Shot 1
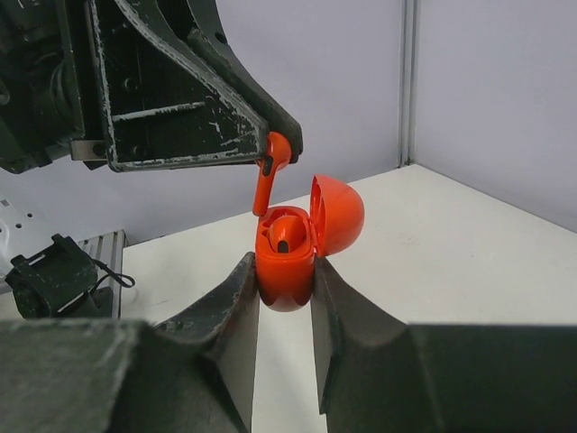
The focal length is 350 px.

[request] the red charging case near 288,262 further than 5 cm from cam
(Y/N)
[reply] Y.
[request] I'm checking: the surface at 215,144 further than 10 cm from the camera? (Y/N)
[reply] Y.
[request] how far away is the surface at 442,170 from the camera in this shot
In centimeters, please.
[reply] Approx. 83.2 cm.
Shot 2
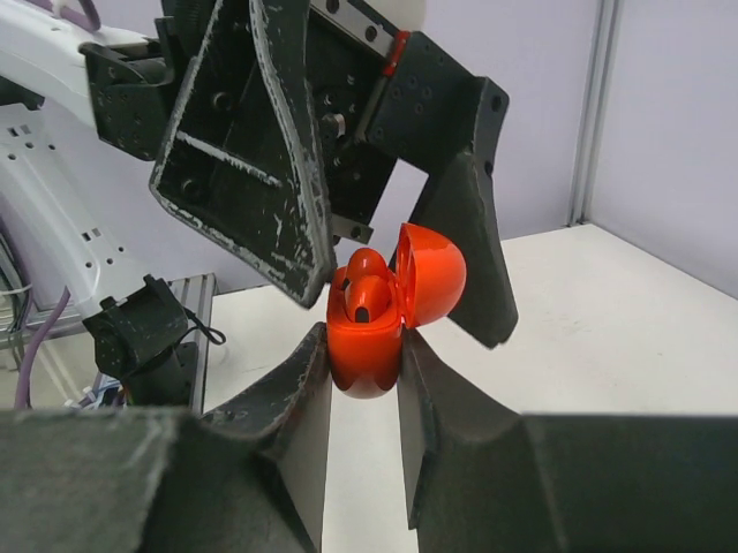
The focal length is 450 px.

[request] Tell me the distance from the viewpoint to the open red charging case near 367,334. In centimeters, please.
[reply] Approx. 11.2 cm.
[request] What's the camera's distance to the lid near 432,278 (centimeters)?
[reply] Approx. 11.3 cm.
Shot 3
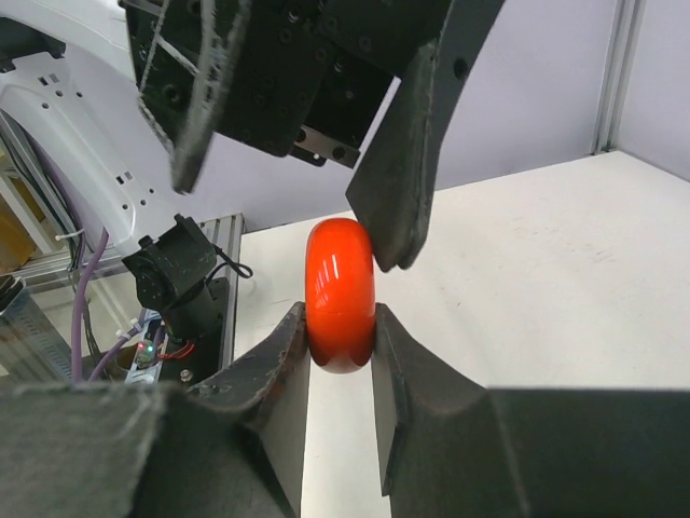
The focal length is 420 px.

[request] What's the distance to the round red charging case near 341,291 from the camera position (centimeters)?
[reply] Approx. 11.2 cm.
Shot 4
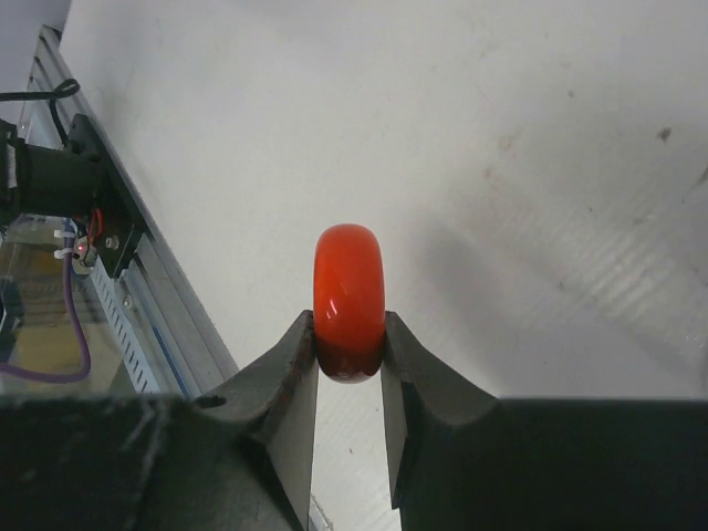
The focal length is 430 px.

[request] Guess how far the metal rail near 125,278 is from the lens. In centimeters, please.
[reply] Approx. 38.6 cm.
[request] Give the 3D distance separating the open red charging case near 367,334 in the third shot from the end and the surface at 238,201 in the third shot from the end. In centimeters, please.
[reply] Approx. 6.2 cm.
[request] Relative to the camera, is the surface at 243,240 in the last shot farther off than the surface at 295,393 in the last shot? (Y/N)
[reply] Y.
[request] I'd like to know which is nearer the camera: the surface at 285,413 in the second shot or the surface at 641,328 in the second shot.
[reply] The surface at 285,413 in the second shot.
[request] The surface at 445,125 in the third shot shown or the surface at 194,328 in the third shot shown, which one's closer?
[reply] The surface at 445,125 in the third shot shown.
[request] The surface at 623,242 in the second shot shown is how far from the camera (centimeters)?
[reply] Approx. 77.3 cm.
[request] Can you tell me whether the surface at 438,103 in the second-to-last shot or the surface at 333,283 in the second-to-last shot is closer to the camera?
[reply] The surface at 333,283 in the second-to-last shot.
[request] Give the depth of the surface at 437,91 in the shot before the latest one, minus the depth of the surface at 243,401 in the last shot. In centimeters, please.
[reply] 6.4 cm.
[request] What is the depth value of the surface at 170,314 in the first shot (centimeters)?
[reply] Approx. 50.8 cm.
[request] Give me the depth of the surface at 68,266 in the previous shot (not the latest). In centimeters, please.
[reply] Approx. 73.2 cm.
